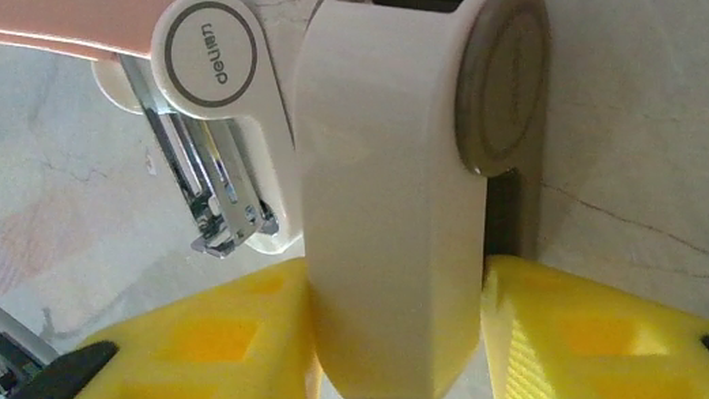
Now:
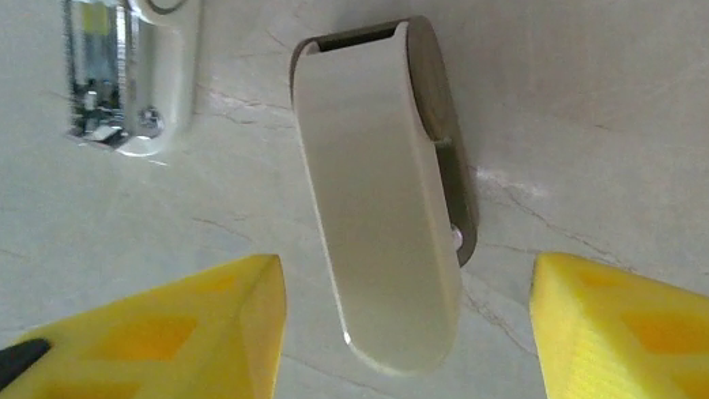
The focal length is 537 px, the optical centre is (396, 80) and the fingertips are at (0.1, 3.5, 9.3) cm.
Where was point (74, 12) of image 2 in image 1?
[166, 127]
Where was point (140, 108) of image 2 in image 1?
[245, 206]
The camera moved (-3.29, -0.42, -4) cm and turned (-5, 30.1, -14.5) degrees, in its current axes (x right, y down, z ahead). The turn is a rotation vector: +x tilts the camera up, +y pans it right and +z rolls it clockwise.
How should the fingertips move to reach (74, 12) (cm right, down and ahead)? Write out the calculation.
Same point in image 1: (166, 127)
Lens distortion: small
Corrected for the turn = (166, 127) rotated by (5, -30.1, 14.5) degrees = (-322, -49)
Parallax in x = -322 - 74 = -396 px
Pixels from centre = -322 - 396 = -718 px
Depth = (focal length × move right - pixels from centre × move ahead) / parallax = (537 × (-3.29) - (-718) × (-4)) / (-396) = (-1766.73 - 2872) / (-396) = -4638.73 / (-396) = 11.7 cm
Right of the camera = (x - centre x) × depth / focal length = (74 - 396) × 11.7 / 537 = -7.0 cm
Down from the camera = (y - centre y) × depth / focal length = (12 - 80) × 11.7 / 537 = -1.5 cm
From the fingertips = (right, down, depth) - fingertips = (-7.0, -1.5, 11.7) - (0.1, 3.5, 9.3) = (-7.1, -5.0, 2.4) cm
Would the fingertips close on that exact spot? no
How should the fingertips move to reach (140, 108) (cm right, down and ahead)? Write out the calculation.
Same point in image 1: (245, 206)
Lens distortion: small
Corrected for the turn = (245, 206) rotated by (5, -30.1, 14.5) degrees = (-183, 94)
Parallax in x = -183 - 140 = -323 px
Pixels from centre = -183 - 396 = -579 px
Depth = (focal length × move right - pixels from centre × move ahead) / parallax = (537 × (-3.29) - (-579) × (-4)) / (-323) = (-1766.73 - 2316) / (-323) = -4082.73 / (-323) = 12.6 cm
Right of the camera = (x - centre x) × depth / focal length = (140 - 396) × 12.6 / 537 = -6.0 cm
Down from the camera = (y - centre y) × depth / focal length = (108 - 80) × 12.6 / 537 = 0.7 cm
From the fingertips = (right, down, depth) - fingertips = (-6.0, 0.7, 12.6) - (0.1, 3.5, 9.3) = (-6.1, -2.8, 3.3) cm
Would the fingertips close on that exact spot? no
